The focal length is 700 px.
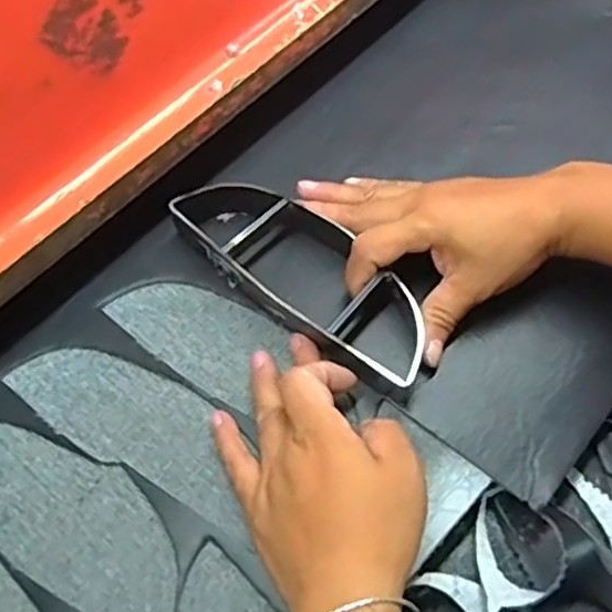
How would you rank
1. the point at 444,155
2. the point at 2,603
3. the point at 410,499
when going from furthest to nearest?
the point at 444,155 → the point at 2,603 → the point at 410,499

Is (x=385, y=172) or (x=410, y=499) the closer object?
(x=410, y=499)

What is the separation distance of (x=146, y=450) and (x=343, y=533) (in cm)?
14.2

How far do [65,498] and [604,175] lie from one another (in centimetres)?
35.4

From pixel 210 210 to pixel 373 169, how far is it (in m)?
0.12

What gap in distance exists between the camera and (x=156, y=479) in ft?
1.31

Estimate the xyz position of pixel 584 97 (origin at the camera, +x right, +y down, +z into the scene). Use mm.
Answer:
(204, -152, 499)

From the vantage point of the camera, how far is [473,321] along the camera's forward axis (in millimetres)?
430

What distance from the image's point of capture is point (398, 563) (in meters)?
0.32

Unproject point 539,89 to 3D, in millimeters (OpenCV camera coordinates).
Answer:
(171, -158, 500)

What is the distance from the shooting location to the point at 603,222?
1.209 feet

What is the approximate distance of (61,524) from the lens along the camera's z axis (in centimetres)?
39.4

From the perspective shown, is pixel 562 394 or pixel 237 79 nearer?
pixel 562 394

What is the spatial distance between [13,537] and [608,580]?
321 millimetres

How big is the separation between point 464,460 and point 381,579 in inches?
4.05

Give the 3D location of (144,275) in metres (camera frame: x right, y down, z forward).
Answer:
(-0.106, -0.021, 0.462)

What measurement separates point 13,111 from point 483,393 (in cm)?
30.1

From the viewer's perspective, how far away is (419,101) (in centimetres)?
52.0

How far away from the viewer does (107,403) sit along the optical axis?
424 mm

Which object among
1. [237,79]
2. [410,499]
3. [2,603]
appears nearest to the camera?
[410,499]

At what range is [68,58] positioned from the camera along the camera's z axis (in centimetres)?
36.4

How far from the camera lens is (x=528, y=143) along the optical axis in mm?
491

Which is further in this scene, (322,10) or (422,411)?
(322,10)
